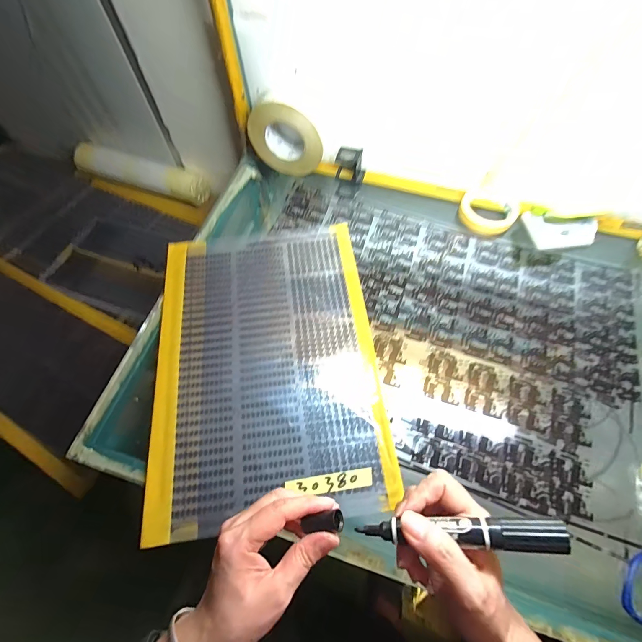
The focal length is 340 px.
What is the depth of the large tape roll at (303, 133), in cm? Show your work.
Edges: (247, 138), (320, 138)
Actual size ≈ 13.4 cm
Apparent size = 320 − 247 = 73 px
Distance from the camera = focal length × actual size / apparent size = 340 × 13.4 / 73 = 62.4 cm
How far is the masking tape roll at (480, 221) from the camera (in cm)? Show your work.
Edges: (458, 205), (517, 219)
Actual size ≈ 10.9 cm
Apparent size = √((517 − 458)² + (219 − 205)²) = 61 px
Distance from the camera = focal length × actual size / apparent size = 340 × 10.9 / 61 = 60.8 cm
